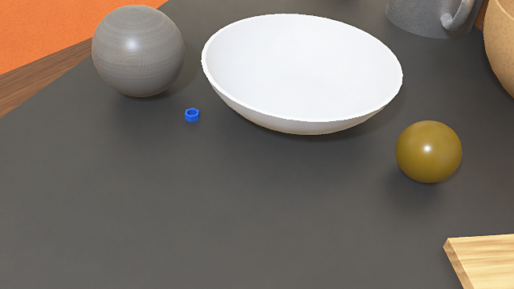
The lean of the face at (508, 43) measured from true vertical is 8 deg.
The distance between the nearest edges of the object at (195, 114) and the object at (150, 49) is 22 millimetres.
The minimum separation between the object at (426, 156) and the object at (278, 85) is 20 millimetres.
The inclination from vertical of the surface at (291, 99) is 90 deg.
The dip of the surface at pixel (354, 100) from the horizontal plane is 32 deg.
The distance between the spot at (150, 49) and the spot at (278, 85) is 108 millimetres.
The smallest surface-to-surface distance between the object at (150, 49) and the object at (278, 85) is 14 millimetres.
